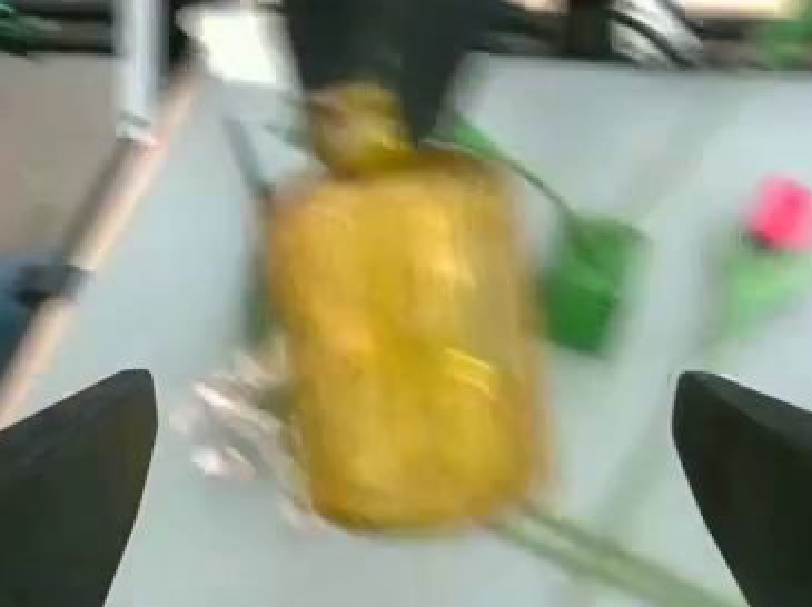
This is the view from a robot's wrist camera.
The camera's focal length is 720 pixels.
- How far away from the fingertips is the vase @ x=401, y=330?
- 0.040 metres.
